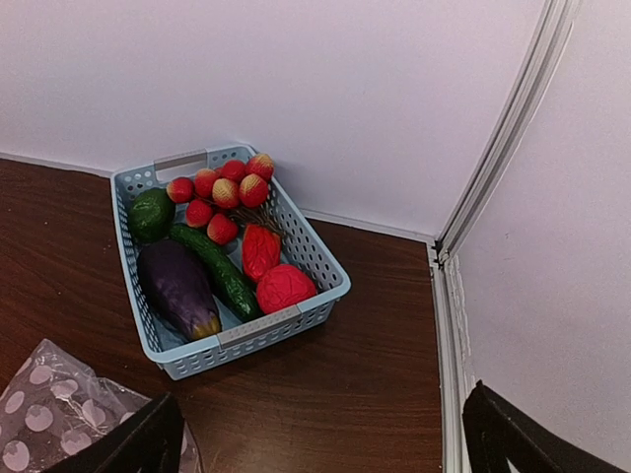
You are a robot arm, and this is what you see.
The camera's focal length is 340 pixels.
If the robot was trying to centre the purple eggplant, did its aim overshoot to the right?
yes
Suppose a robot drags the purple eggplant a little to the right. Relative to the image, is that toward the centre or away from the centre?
toward the centre
